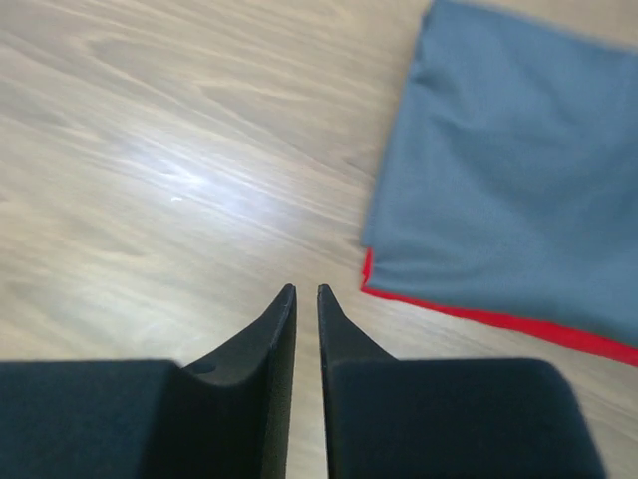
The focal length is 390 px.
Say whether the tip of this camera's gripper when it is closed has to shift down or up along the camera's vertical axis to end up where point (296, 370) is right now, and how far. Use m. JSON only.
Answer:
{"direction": "down", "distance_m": 0.080}

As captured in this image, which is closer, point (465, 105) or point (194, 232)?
point (465, 105)

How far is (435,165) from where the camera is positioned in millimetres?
252

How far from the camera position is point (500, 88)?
0.250 meters

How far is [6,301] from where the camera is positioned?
12.84 inches

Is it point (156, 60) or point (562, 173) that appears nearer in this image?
point (562, 173)

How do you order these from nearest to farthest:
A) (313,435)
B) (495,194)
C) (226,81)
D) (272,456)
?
1. (272,456)
2. (495,194)
3. (313,435)
4. (226,81)

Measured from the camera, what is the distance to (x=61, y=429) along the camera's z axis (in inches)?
1.20

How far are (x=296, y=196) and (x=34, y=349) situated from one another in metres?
0.253

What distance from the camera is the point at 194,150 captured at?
0.318 m

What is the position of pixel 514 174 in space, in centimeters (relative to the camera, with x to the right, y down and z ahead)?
(12.3, -4.3, 24.7)

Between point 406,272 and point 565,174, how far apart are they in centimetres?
11.8

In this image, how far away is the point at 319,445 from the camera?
0.298 metres

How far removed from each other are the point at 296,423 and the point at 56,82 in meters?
0.348

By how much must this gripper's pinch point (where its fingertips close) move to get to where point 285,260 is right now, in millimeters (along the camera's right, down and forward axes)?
(-22, -5, 158)

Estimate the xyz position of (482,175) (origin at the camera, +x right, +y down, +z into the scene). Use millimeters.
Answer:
(103, -42, 248)

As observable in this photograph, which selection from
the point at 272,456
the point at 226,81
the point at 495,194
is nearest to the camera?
the point at 272,456

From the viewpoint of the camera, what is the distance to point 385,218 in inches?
10.10

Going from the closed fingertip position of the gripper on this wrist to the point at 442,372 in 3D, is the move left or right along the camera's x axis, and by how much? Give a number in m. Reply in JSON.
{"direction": "right", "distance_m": 0.016}

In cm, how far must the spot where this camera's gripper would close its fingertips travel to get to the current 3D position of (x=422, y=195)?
13.4

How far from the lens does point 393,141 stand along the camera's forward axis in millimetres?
260

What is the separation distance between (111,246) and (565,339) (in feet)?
1.145

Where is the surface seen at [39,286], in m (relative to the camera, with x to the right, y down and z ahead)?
(-0.237, 0.038, 0.324)

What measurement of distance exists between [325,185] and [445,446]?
28.5 centimetres

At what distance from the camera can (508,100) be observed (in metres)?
0.252

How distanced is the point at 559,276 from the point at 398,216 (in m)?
0.100
